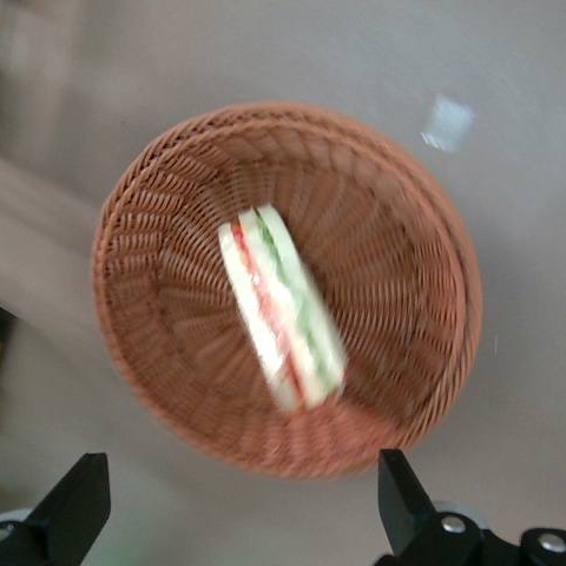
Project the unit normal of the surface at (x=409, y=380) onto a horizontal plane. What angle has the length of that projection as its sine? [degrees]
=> about 57 deg
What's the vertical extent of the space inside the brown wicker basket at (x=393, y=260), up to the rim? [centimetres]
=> about 5.2 centimeters
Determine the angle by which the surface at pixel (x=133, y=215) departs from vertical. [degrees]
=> about 28 deg
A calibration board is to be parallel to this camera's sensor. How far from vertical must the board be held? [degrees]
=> about 68 deg
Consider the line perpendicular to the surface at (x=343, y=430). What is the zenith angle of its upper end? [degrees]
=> about 50 deg
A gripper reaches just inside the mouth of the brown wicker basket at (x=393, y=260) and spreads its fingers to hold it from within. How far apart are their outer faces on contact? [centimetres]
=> about 27.2 centimeters
